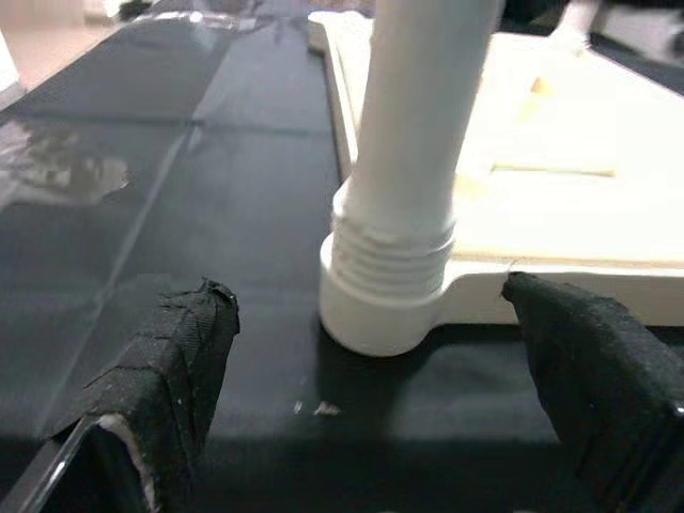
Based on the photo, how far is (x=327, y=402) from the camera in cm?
17.0

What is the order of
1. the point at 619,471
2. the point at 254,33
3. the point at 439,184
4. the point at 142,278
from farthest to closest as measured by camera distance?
the point at 254,33 → the point at 142,278 → the point at 439,184 → the point at 619,471

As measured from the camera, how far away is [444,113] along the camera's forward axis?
0.428ft

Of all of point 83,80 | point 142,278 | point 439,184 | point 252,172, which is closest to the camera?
point 439,184

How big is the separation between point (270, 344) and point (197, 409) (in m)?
0.113

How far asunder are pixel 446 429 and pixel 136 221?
0.197 metres

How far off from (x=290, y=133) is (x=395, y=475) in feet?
0.918

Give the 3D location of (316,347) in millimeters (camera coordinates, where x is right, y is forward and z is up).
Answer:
(-13, 190, -40)

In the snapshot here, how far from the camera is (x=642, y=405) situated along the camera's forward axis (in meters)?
0.061

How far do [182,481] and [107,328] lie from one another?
13.5cm

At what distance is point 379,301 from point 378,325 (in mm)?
12

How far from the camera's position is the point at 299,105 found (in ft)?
1.337

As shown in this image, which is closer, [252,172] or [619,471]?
[619,471]

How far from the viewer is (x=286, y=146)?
33.7 centimetres

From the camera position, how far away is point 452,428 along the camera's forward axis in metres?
0.167

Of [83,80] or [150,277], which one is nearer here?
[150,277]

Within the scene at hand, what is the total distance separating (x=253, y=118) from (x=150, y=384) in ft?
1.130

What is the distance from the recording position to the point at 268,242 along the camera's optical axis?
0.797 ft

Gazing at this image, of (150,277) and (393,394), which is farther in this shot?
(150,277)

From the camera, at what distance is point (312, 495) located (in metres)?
0.152

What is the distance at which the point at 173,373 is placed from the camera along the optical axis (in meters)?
0.067

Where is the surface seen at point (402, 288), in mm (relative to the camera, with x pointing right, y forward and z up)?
(21, 164, -12)

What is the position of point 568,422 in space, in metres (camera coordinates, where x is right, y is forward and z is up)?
(0.041, 0.078, -0.030)
